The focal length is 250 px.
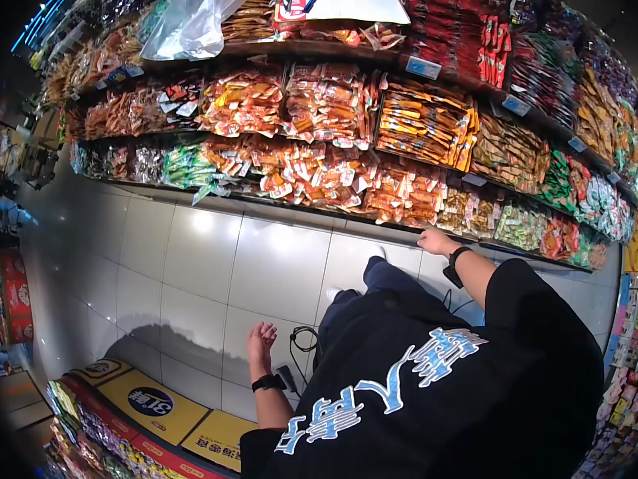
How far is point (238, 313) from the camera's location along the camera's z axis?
1559 mm

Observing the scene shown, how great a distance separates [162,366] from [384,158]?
215.0 cm

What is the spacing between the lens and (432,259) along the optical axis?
1.523 m

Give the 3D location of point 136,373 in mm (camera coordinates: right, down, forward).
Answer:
(-1628, 1168, 1463)

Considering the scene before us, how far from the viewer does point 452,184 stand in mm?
850

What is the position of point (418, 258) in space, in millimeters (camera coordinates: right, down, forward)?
(651, 123, 1522)

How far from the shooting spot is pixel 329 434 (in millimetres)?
204

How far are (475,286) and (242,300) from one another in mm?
1454

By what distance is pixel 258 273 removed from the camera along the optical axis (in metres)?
1.778

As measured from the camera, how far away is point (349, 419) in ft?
0.694

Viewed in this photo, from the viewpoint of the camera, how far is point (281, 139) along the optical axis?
81.0 centimetres

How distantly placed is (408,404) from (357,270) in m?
1.268

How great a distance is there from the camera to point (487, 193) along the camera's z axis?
831mm

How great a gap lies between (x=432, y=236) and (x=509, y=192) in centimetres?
56.1

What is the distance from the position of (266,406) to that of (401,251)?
1.261 meters

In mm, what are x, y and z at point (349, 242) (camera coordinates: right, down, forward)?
(188, 18, 1493)

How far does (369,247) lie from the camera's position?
1.457 meters
